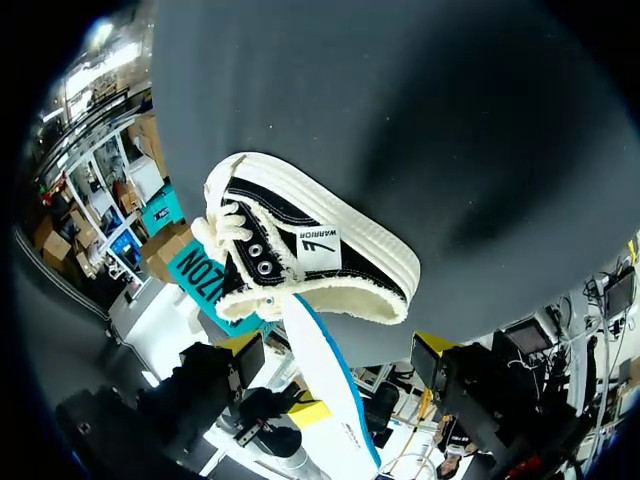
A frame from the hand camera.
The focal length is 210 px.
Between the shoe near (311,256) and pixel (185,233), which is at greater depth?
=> Pixel (185,233) is more distant.
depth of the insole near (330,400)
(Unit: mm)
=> 157 millimetres or so.
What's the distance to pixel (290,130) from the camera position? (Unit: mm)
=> I'd say 157 millimetres.
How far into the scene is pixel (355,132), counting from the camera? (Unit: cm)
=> That's 13.2 centimetres.
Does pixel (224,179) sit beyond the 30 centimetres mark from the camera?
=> No
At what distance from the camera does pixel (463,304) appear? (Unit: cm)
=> 18.4 centimetres from the camera.
